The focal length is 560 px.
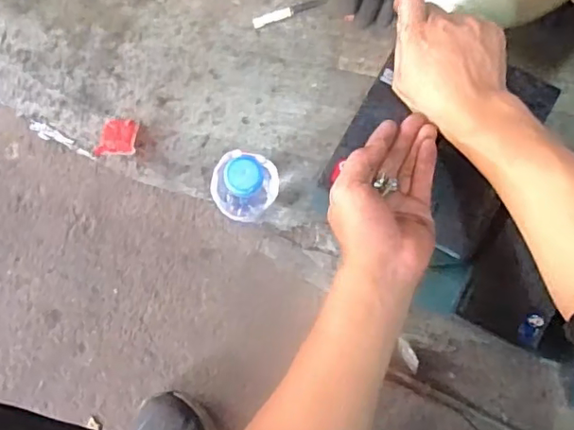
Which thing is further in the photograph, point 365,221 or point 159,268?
point 159,268

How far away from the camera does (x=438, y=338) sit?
65.7 cm

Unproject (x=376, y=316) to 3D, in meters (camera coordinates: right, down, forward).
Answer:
(0.064, 0.074, 0.406)

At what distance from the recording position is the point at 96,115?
26.55 inches

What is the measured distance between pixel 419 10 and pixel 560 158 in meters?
0.165

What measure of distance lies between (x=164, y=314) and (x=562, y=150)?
45.6 cm

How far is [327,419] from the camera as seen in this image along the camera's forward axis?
14.75 inches

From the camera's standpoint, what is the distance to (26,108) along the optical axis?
0.672 m

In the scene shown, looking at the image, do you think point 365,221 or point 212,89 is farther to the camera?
point 212,89

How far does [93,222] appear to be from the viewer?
66.3cm

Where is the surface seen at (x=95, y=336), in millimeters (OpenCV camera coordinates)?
(-230, 147, 649)

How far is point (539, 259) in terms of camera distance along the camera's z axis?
402mm

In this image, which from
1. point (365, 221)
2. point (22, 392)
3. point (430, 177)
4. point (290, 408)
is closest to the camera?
point (290, 408)

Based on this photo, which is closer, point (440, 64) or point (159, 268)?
point (440, 64)

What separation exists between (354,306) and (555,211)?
151 mm

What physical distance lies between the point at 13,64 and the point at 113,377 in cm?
40.2

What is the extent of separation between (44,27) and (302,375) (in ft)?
1.805

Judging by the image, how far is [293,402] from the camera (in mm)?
384

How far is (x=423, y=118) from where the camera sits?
1.557 feet

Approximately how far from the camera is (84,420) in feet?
2.096

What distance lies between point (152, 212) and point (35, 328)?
198 mm

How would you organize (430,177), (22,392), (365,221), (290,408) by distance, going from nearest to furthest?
(290,408) → (365,221) → (430,177) → (22,392)

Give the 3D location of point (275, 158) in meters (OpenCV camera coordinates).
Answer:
(-0.016, -0.068, 0.684)
